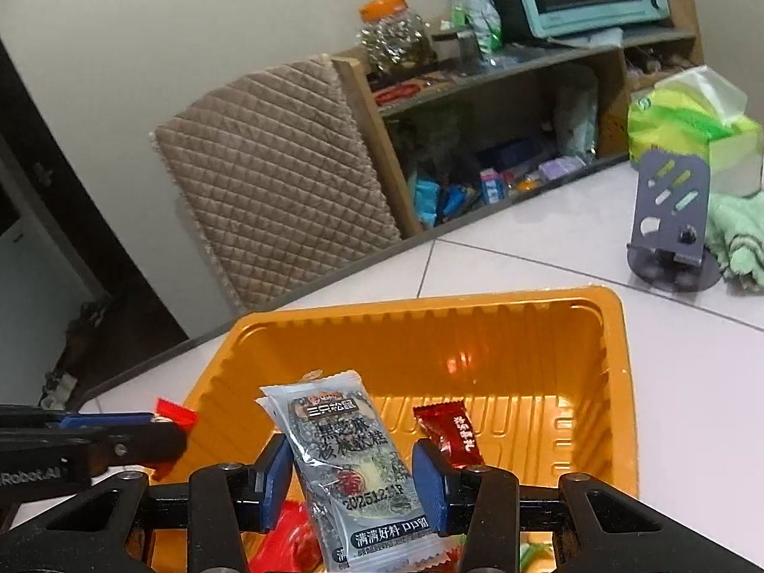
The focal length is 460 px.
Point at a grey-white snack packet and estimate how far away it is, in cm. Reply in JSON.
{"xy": [355, 479], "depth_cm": 13.4}
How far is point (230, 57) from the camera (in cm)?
95.9
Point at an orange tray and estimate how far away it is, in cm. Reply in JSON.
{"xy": [538, 369], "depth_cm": 26.6}
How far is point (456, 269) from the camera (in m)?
0.41
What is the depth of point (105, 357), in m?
2.26
